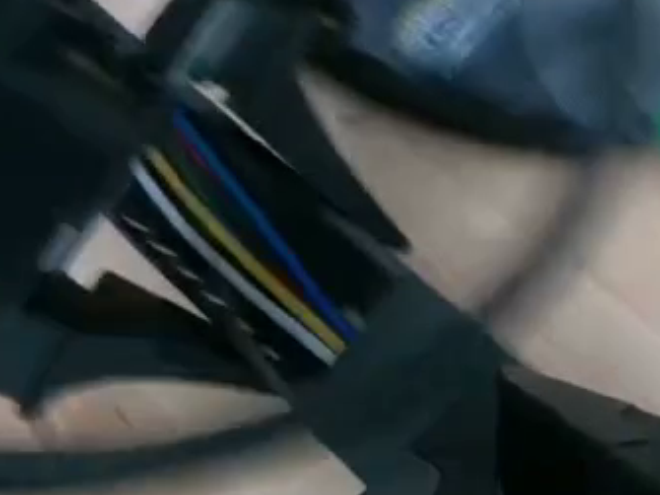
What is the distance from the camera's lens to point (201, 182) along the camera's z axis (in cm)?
19.2

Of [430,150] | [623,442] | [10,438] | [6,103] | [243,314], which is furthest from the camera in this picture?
[10,438]

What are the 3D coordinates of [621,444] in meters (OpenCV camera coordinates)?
(0.029, 0.019, 0.058)

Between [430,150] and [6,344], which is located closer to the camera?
[6,344]

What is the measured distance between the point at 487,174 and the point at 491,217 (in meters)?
0.02

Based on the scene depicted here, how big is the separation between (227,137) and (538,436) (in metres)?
0.14

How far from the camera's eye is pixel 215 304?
199mm

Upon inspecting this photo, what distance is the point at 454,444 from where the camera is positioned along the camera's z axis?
0.07 meters

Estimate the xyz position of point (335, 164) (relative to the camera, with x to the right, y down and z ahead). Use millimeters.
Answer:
(3, -24, 189)

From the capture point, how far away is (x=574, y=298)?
0.20 m

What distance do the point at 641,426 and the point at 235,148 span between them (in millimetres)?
145

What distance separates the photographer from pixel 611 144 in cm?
20.5

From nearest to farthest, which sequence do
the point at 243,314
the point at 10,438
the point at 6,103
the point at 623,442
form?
the point at 623,442 < the point at 6,103 < the point at 243,314 < the point at 10,438

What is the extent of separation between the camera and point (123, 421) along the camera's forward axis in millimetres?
252

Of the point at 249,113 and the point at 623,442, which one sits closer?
the point at 623,442

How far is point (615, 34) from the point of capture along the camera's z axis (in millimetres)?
181

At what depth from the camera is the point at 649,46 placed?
0.566ft

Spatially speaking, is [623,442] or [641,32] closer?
[623,442]

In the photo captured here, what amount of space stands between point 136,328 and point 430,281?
0.311 ft

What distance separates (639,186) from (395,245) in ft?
0.28

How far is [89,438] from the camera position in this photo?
0.26 m

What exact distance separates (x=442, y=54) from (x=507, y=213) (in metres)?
0.06

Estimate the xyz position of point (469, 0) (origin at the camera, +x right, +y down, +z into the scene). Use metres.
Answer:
(0.047, -0.082, 0.211)
